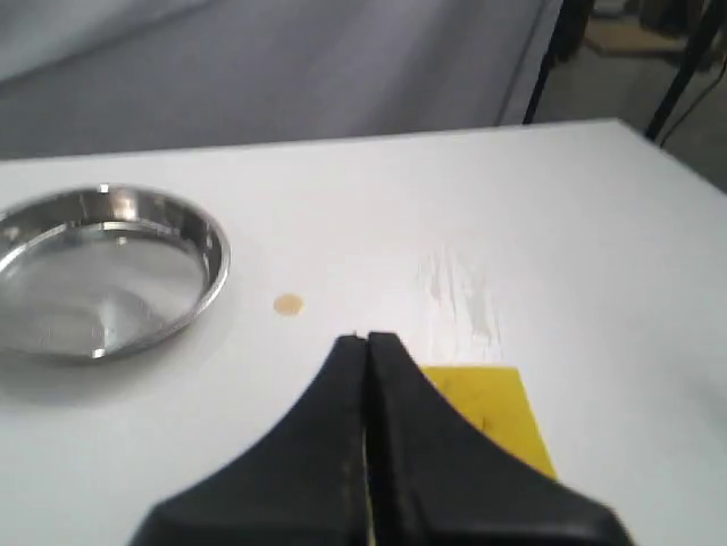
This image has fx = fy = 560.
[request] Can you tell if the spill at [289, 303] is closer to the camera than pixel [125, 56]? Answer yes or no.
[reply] yes
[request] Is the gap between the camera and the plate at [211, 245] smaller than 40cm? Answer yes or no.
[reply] no
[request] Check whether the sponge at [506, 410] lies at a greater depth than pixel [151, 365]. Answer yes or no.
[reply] no
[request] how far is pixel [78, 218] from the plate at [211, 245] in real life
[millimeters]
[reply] 150
